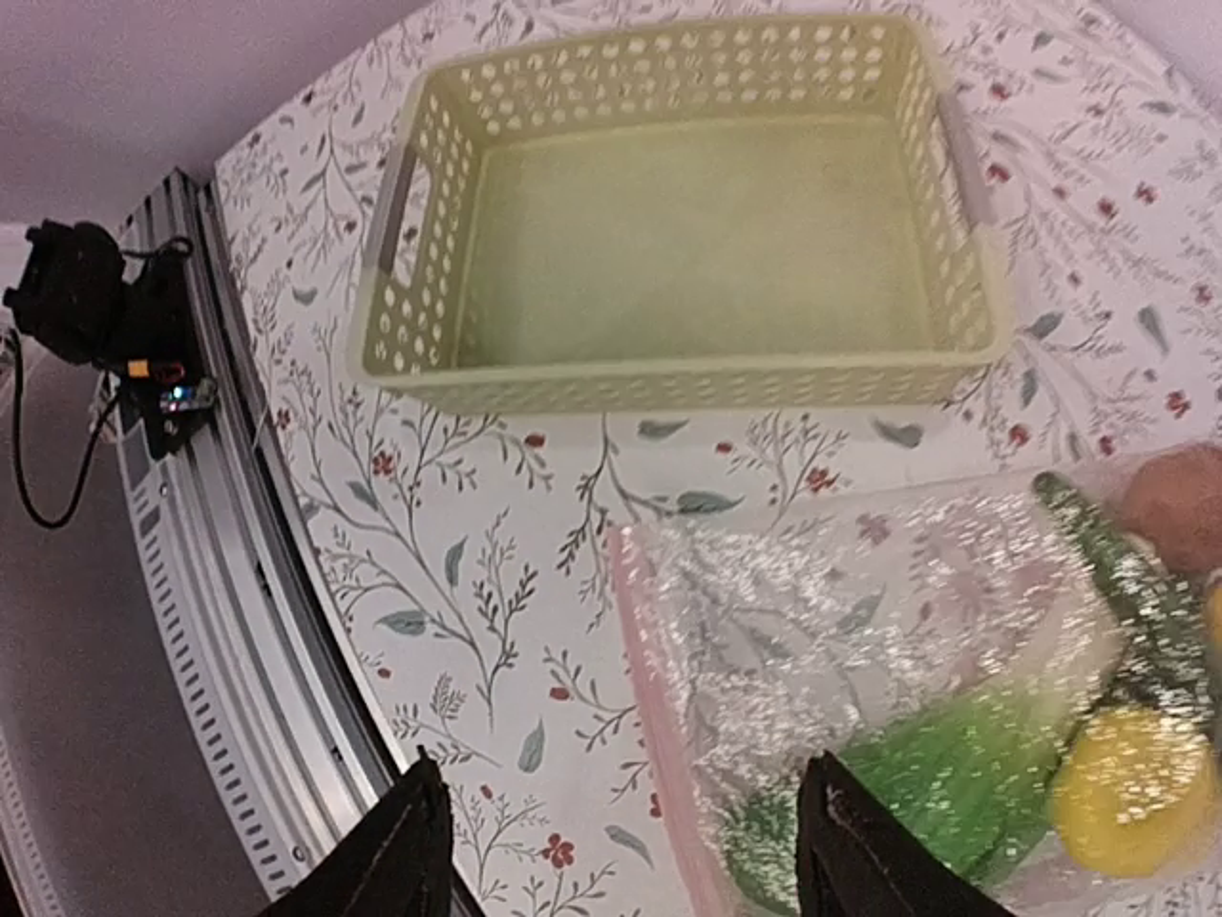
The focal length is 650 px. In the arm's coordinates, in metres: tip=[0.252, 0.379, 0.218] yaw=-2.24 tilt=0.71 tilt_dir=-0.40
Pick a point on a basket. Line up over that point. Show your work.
Basket: at (722, 211)
Going straight down, the gripper lands at: (724, 668)
Gap right in the picture ~ 0.015 m
Gap up in the picture ~ 0.247 m
Picture right, in the arm's axes = (cos(yaw), sin(yaw)) = (cos(-2.24), sin(-2.24)) = (-0.620, -0.784)
Picture up, in the arm's axes = (-sin(yaw), cos(yaw)) = (0.784, -0.620)
Move = gap right * picture right + gap up * picture up = 0.015 * (-0.620, -0.784) + 0.247 * (0.784, -0.620) = (0.184, -0.165) m
Target = tip + move = (0.252, 0.379) + (0.184, -0.165) = (0.436, 0.214) m
Length of the move = sqrt(0.184**2 + (-0.165)**2) = 0.247 m
Lined up before moving (within 0.02 m)? 0.247 >= 0.02, so no
